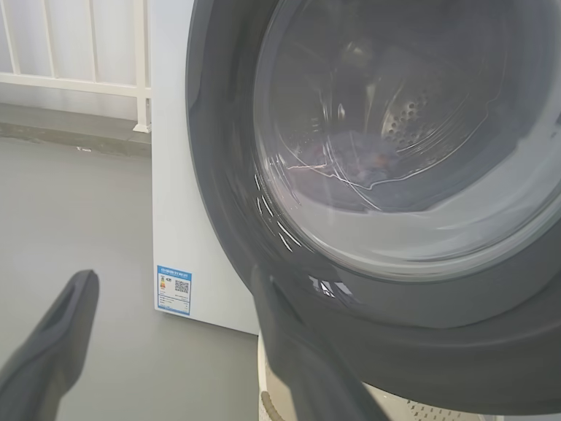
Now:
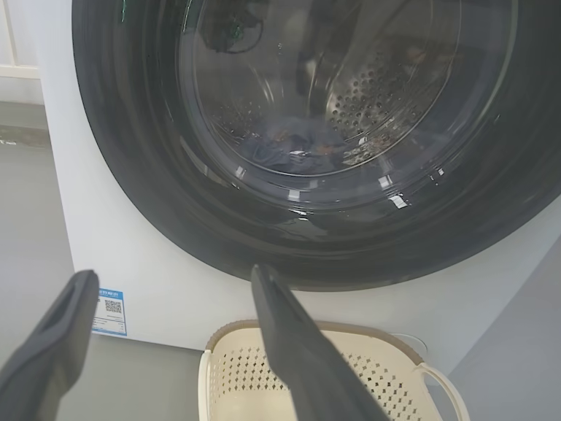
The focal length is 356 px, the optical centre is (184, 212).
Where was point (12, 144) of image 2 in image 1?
[85, 150]
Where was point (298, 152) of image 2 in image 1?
[354, 163]
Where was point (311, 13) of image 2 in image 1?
[373, 48]
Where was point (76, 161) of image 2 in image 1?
[169, 159]
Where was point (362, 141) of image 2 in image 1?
[415, 155]
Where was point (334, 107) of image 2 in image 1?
[390, 127]
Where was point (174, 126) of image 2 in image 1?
[253, 133]
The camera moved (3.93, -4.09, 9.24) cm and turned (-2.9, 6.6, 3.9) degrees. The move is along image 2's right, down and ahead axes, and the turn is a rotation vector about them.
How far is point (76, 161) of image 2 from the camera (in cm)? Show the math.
Match in image 1: (169, 159)
Lens distortion: small
Without the rotation = (169, 159) rotated by (2.9, -6.6, -3.9) degrees = (123, 142)
Shift in x = 123 - 76 = 47 px
Pixels from centre = 123 - 184 = -61 px
Depth = (focal length * move right - pixels from centre * move ahead) / shift = (356 * 3.93 - (-61) * 9.24) / 47 = (1399.08 - (-563.64)) / 47 = 1962.72 / 47 = 41.8 cm
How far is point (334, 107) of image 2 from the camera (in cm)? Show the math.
Match in image 1: (390, 127)
Lens distortion: small
Without the rotation = (390, 127) rotated by (2.9, -6.6, -3.9) degrees = (334, 101)
Shift in y = 101 - 107 = -6 px, too small to triangulate
Estimated depth ≈ 36.0 cm
